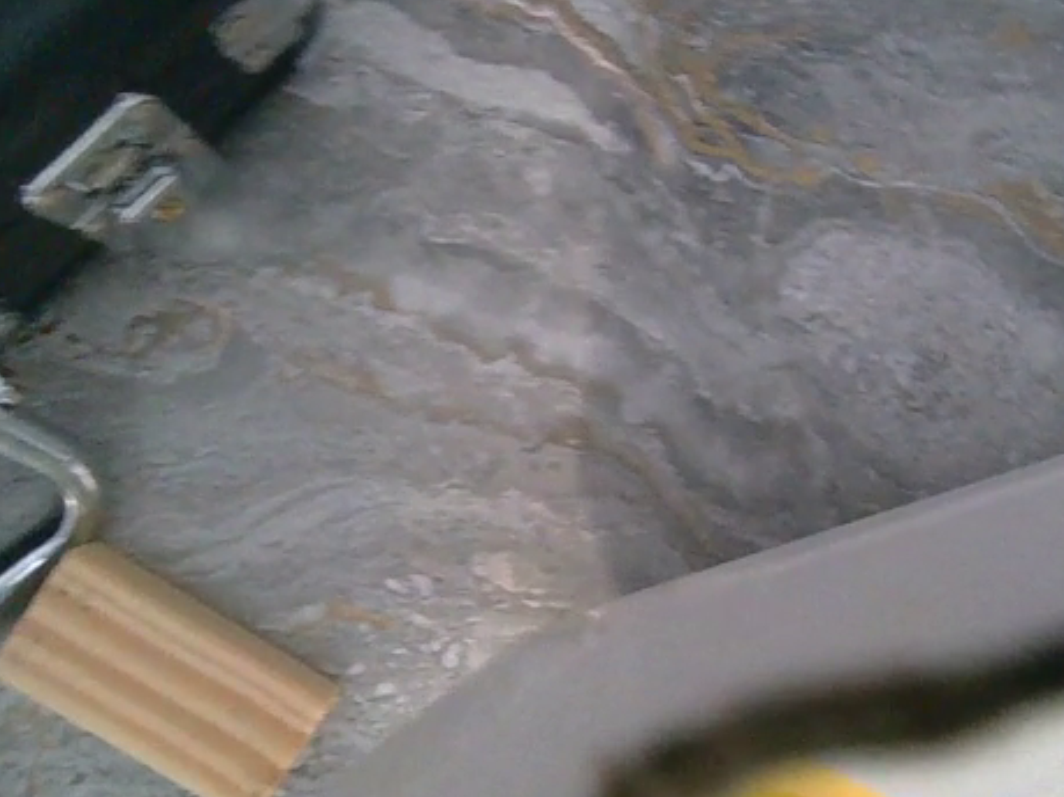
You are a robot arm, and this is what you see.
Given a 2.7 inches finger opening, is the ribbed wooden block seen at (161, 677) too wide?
No.
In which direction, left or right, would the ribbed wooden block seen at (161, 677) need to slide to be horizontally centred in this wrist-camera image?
Right.
